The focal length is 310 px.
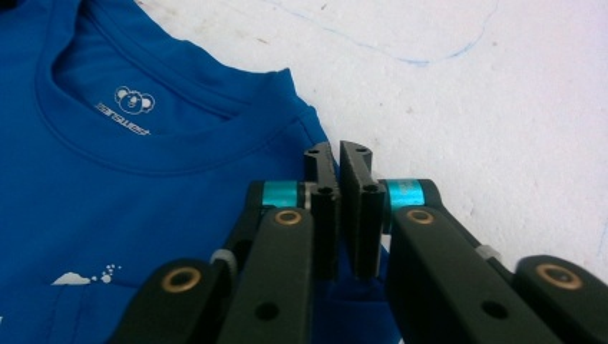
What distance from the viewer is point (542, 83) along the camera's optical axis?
139mm

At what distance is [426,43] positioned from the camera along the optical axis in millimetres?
151

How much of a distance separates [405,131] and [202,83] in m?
0.09

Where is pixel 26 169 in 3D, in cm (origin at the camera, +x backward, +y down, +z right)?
(-12.2, -0.1, -10.9)

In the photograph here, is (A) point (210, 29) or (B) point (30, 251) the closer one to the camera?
(B) point (30, 251)

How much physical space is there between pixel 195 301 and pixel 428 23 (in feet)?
0.54

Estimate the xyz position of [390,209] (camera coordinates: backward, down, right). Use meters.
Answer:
(-0.084, 0.010, 0.023)

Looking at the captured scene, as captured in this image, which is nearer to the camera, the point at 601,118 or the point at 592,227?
the point at 592,227

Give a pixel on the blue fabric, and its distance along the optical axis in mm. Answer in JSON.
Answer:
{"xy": [294, 108], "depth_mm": 112}

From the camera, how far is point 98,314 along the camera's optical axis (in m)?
0.10

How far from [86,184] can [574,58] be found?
21.9 centimetres

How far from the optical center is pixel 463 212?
113 mm

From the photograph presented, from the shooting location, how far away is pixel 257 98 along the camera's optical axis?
12.4 cm

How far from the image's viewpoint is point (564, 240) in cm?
10.9

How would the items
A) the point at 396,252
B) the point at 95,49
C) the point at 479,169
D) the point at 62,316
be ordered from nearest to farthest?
the point at 396,252, the point at 62,316, the point at 479,169, the point at 95,49

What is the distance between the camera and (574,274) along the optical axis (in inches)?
2.22

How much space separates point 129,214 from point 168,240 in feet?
0.06

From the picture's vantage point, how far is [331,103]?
0.14 m
